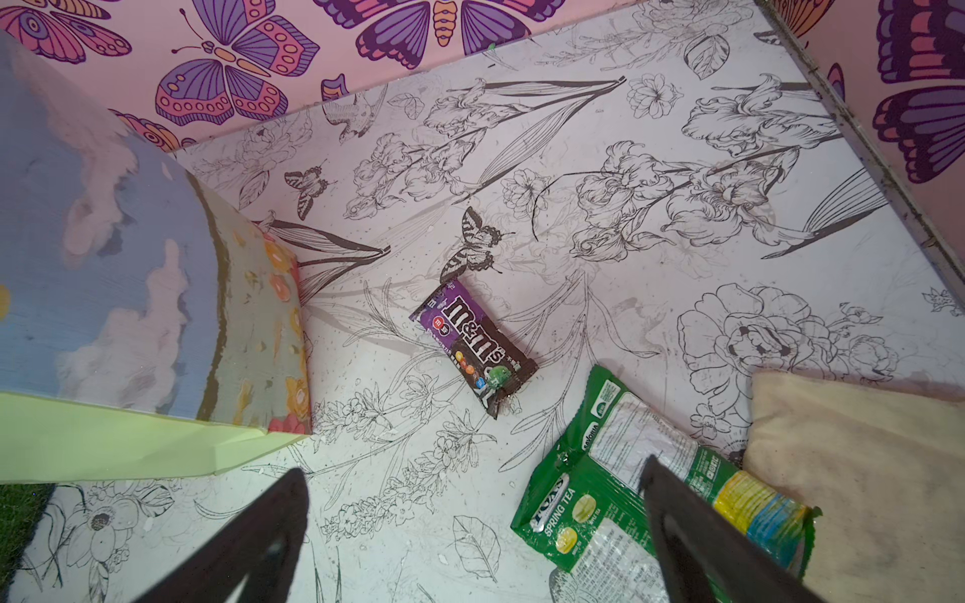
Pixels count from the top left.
(1) Sideways move to line up with the green bag @ (618, 478), please.
Solution: 98 millimetres to the right
(2) The green-and-yellow bag @ (615, 438): how far in front of the fingers, along the direction the hand points?
Solution: 116 millimetres
(3) if the hand moves 200 millimetres straight ahead, does it still fall short of the green bag @ (618, 478)
Return a boolean.
Solution: false
(4) what's the side-to-side gap from the fingers to the green-and-yellow bag @ (615, 438)
Solution: 102 millimetres to the right
